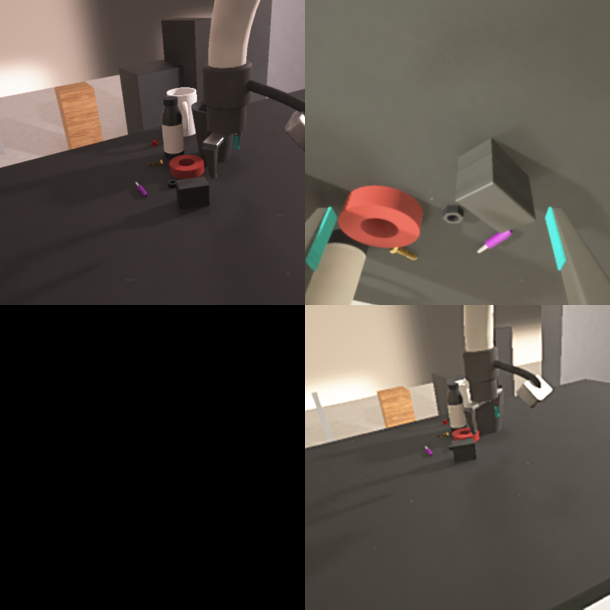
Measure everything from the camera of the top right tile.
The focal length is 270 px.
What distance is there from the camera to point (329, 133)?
19.0cm

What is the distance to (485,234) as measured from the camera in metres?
0.269

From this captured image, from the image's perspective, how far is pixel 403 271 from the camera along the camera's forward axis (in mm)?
339

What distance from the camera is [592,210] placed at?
0.764ft

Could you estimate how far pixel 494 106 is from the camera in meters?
0.167

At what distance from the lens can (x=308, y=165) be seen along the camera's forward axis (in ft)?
0.702

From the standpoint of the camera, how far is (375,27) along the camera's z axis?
0.140 metres

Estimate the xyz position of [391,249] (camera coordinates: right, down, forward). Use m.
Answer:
(-0.068, 0.101, 0.285)

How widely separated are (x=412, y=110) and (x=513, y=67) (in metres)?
0.066

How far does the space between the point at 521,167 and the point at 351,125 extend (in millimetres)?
122

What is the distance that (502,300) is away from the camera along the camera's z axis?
39.3 cm

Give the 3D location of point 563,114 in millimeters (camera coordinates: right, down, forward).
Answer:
(66, -23, 168)

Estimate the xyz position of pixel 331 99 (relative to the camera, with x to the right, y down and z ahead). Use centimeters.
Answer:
(-7.6, -3.2, 17.1)

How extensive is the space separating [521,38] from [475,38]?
0.024 metres

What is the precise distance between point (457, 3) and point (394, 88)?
0.058 meters

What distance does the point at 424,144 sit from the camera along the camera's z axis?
0.192 m
